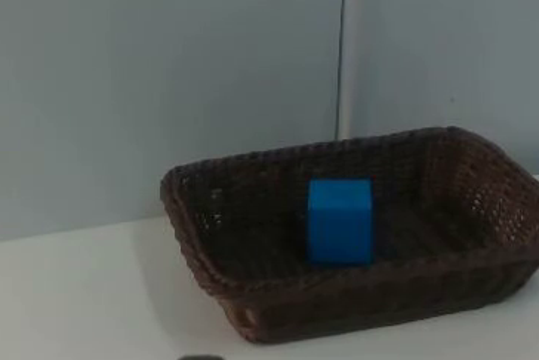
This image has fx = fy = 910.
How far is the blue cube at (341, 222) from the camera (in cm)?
68.2
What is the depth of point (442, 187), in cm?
80.4
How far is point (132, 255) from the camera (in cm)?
78.5
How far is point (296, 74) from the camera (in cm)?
79.2
